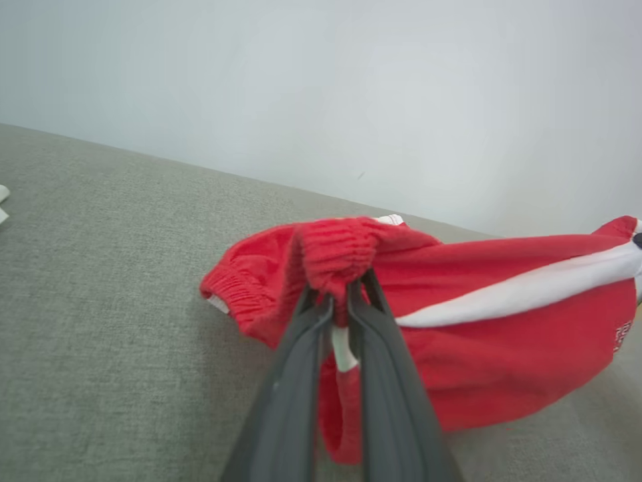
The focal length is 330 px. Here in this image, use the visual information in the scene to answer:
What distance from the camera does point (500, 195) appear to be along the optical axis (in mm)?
732

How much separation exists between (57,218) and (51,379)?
124mm

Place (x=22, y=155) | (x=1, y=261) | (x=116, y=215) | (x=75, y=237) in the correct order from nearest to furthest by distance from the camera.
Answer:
(x=1, y=261)
(x=75, y=237)
(x=116, y=215)
(x=22, y=155)

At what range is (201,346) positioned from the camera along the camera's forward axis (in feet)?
0.60

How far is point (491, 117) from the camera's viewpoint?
2.035 feet

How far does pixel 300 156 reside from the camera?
1.879 feet

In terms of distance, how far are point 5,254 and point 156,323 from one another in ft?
0.32

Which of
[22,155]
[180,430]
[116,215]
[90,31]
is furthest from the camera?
[90,31]

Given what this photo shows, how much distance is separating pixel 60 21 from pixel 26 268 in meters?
0.40

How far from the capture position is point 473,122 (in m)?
0.62

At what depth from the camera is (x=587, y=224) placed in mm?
841

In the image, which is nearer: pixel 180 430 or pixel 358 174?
pixel 180 430

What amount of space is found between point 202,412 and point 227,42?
47.7 centimetres

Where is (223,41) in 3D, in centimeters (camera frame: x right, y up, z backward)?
(-13.8, 28.3, -45.5)

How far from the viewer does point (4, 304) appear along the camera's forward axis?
16.4 cm

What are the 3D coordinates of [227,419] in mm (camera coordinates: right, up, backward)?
(-45, -86, -160)

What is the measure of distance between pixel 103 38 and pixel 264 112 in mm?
228

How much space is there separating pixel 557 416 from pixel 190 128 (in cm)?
55.7

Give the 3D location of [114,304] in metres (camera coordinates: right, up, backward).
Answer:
(-0.115, -0.035, -0.185)

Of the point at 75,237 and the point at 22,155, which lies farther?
the point at 22,155

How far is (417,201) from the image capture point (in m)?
0.69

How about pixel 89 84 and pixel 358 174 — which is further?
pixel 358 174

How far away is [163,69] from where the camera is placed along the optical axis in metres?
0.46
